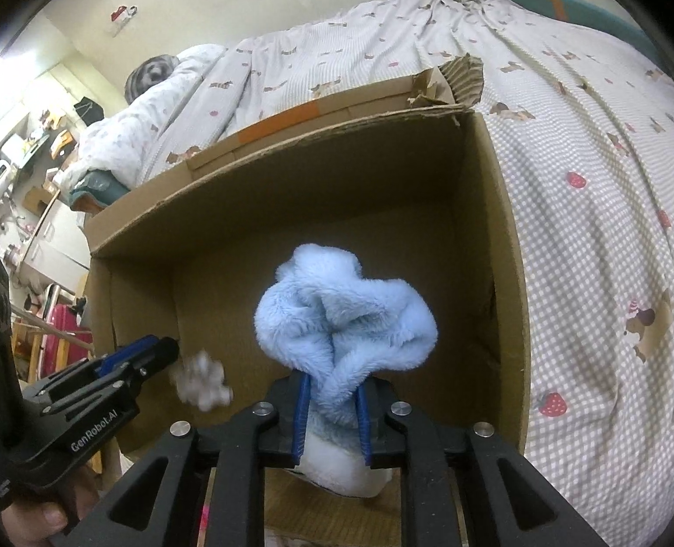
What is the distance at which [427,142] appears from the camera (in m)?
0.098

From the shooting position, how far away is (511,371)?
7.9 centimetres

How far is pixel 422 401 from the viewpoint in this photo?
0.160m

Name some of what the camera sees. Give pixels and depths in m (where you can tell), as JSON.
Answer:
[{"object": "open cardboard box", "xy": [502, 294], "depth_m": 0.085}, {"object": "grey checked cover", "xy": [598, 185]}, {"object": "grey pillow", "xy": [152, 73]}, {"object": "light blue plush", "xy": [345, 324], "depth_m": 0.100}]

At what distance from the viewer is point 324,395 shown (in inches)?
3.72

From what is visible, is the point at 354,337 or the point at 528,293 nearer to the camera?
the point at 354,337

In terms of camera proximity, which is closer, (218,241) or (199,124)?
(218,241)

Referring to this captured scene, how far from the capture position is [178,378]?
225mm

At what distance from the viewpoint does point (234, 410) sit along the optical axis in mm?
206

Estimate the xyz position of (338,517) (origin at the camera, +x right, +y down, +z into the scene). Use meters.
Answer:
(0.001, 0.130, 0.100)

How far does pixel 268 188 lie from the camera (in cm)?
13.0

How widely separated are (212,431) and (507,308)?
0.350 ft

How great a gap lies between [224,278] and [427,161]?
7.56 inches

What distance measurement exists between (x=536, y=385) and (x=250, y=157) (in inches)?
8.58

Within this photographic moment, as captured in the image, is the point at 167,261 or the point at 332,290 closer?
the point at 332,290

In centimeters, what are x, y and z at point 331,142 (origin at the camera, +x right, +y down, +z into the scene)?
(-0.2, -5.2, 9.8)

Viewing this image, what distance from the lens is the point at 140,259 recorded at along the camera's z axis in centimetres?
19.9

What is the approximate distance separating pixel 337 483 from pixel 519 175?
0.271 meters
